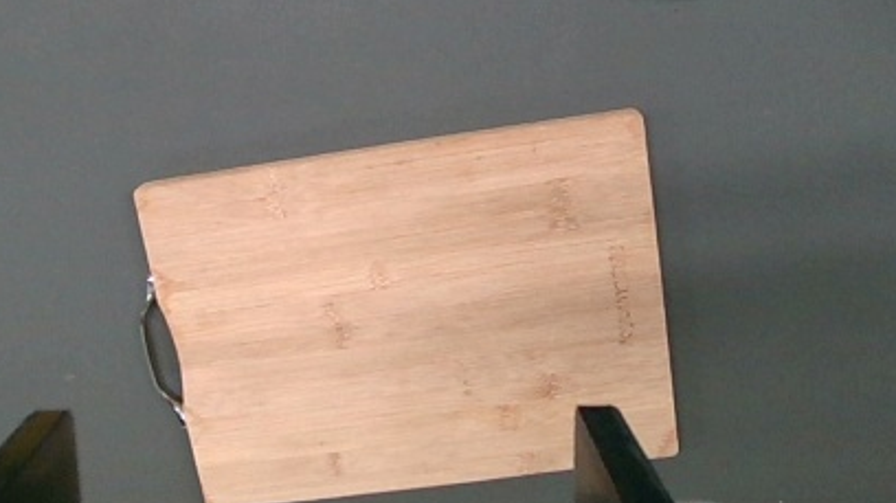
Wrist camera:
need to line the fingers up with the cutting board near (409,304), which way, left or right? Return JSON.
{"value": "right"}
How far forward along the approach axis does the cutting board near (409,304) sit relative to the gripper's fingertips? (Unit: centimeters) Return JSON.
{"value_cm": 38.9}
